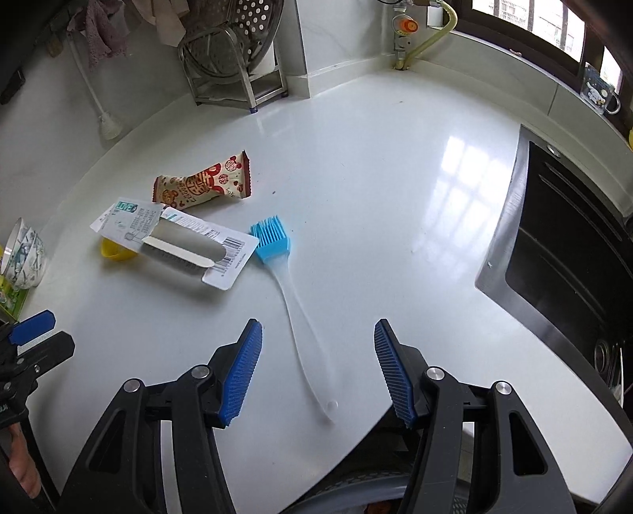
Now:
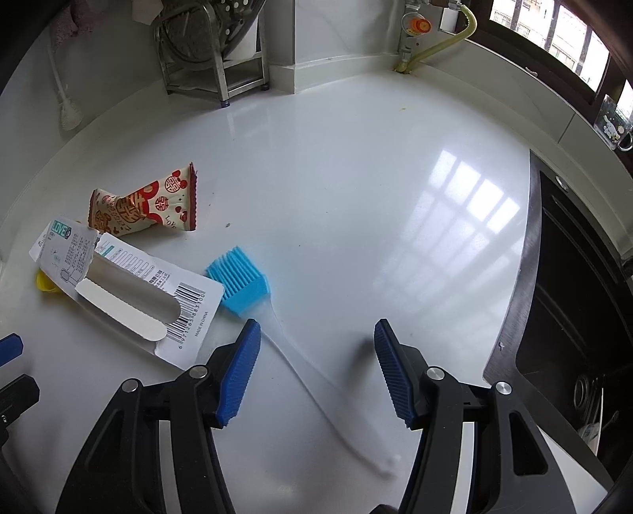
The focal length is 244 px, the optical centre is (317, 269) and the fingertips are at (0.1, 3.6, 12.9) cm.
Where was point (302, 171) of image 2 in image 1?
[323, 155]
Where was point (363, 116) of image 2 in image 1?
[368, 111]
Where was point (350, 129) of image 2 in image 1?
[358, 122]
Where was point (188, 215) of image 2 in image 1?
[244, 187]
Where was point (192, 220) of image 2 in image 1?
[247, 189]
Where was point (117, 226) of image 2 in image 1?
[183, 200]
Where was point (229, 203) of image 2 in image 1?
[273, 179]
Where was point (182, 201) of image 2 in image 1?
[239, 177]
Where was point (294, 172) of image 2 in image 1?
[318, 156]
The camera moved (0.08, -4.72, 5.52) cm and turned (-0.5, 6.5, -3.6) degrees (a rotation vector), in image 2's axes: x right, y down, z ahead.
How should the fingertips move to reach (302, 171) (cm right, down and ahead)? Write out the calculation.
Same point in image 1: (323, 155)
Lens distortion: too large to triangulate
Depth ≈ 18.7 cm
Right of the camera ≈ -1.3 cm
Down from the camera ≈ -8.0 cm
From the fingertips = (right, down, depth) - fingertips = (-1.3, -8.0, 18.7) - (0.1, 3.6, 12.9) = (-1.4, -11.6, 5.8) cm
Between the fingers? no
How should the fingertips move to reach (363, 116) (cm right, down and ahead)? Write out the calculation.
Same point in image 1: (368, 111)
Lens distortion: too large to triangulate
Depth ≈ 24.1 cm
Right of the camera ≈ 5.4 cm
Down from the camera ≈ -17.9 cm
From the fingertips = (right, down, depth) - fingertips = (5.4, -17.9, 24.1) - (0.1, 3.6, 12.9) = (5.3, -21.5, 11.2) cm
Between the fingers? no
